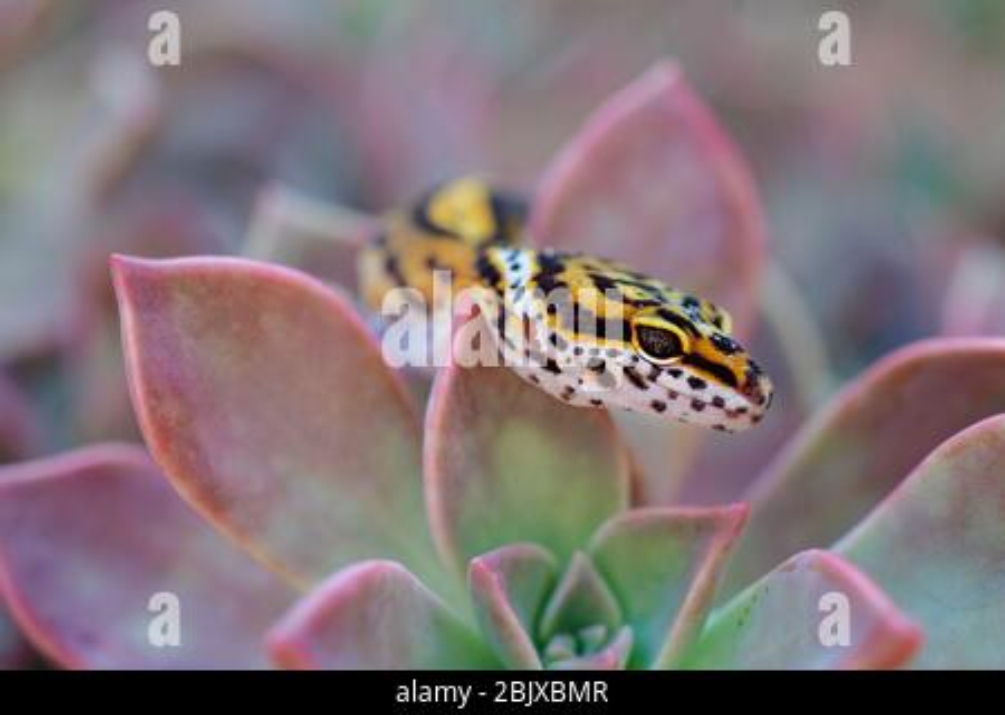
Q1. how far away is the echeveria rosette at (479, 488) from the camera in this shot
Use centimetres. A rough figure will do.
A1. Somewhere near 20 cm.

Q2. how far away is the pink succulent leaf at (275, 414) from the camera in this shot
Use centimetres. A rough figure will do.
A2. Somewhere near 20 cm.

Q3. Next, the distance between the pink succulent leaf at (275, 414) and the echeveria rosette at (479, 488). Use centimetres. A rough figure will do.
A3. That's roughly 2 cm.

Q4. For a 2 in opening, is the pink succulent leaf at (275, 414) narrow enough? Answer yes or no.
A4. yes

